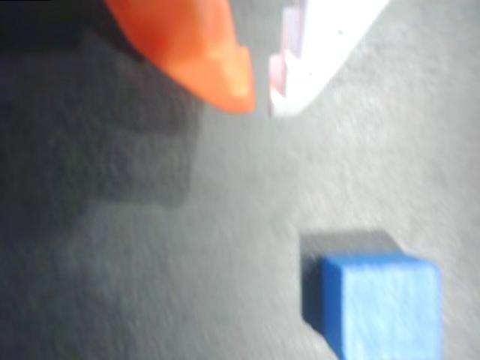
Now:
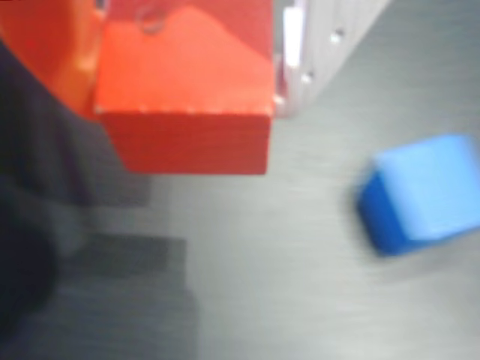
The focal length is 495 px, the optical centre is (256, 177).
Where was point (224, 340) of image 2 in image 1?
out of view
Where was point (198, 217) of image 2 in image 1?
[149, 320]
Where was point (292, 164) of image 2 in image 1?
[243, 282]
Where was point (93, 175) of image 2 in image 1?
[50, 261]
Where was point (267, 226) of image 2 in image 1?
[210, 338]
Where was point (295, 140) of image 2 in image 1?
[251, 260]
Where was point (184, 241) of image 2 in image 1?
[133, 341]
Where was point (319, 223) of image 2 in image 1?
[256, 342]
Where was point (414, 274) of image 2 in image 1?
out of view
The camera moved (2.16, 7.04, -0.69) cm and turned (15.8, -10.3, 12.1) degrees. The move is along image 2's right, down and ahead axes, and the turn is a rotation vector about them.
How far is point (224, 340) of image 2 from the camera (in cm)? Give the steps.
Same point in image 1: out of view, so can't triangulate
Estimated depth ≈ 11.9 cm
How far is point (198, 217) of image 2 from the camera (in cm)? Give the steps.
Same point in image 1: (149, 320)
Lens distortion: small
Without the rotation = (149, 320) rotated by (-15.8, 10.3, -12.1) degrees = (283, 493)
Parallax in y = 493 - 217 = 276 px
Pixels from centre = 493 - 177 = 316 px
Depth = (focal length · move down - pixels from centre · move ahead) / parallax = (495 · 7.04 - 316 · (-0.69)) / 276 = (3484.8 - (-218.04)) / 276 = 3702.84 / 276 = 13.4 cm
